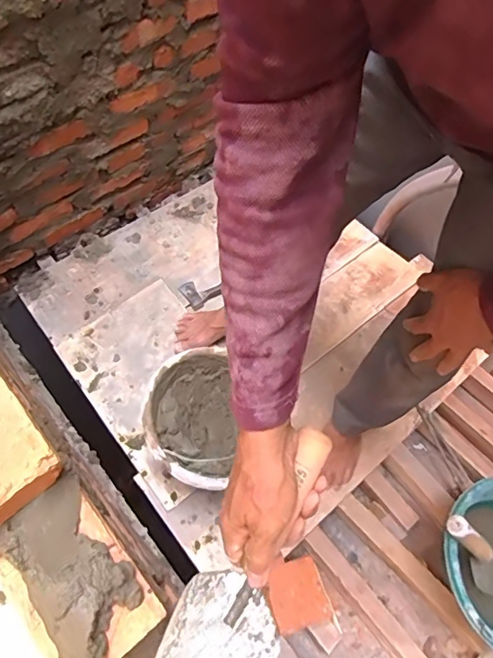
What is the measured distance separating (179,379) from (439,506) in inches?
23.61

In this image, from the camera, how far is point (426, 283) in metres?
0.610

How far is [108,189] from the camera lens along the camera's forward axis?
3.865 ft

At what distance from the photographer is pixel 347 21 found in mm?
245

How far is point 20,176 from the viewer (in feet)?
3.120

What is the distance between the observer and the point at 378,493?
105.4 centimetres

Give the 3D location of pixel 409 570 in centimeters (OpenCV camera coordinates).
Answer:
(30.4, 45.0, 95.8)

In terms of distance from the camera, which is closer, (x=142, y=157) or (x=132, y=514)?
(x=132, y=514)

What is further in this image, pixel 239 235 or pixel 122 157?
pixel 122 157

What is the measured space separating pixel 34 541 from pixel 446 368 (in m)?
0.519

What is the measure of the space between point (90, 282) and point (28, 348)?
0.262 m

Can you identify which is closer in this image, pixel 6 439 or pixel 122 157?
pixel 6 439

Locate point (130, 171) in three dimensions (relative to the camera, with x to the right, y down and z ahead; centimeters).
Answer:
(-29.7, -40.2, 118.7)

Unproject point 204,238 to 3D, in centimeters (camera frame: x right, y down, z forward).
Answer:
(-11.5, -24.5, 127.9)

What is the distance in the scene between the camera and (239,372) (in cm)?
37.4

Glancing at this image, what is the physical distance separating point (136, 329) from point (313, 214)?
33.36 inches

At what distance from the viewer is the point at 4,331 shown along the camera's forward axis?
3.720ft

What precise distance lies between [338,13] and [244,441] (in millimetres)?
298

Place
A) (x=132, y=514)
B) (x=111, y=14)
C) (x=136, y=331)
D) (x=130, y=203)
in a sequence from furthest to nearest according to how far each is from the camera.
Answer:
(x=130, y=203) > (x=136, y=331) > (x=132, y=514) > (x=111, y=14)

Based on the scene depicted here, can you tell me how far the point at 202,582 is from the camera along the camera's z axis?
1.516 feet

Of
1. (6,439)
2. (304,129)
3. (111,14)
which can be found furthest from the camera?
(111,14)

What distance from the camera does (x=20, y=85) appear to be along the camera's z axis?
2.670 ft

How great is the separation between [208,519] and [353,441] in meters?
0.330
